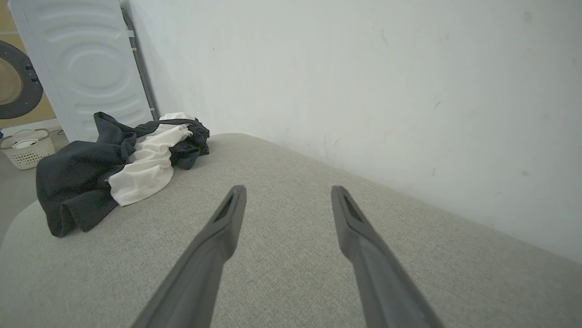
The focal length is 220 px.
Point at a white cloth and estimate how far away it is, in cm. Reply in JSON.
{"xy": [140, 180], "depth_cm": 32.9}
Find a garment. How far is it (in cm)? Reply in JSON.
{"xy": [77, 202], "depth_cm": 28.1}
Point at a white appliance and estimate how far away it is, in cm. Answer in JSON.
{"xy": [73, 32], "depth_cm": 107.5}
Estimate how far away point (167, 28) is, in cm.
98.6
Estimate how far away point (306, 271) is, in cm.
21.8
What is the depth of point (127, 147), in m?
0.341
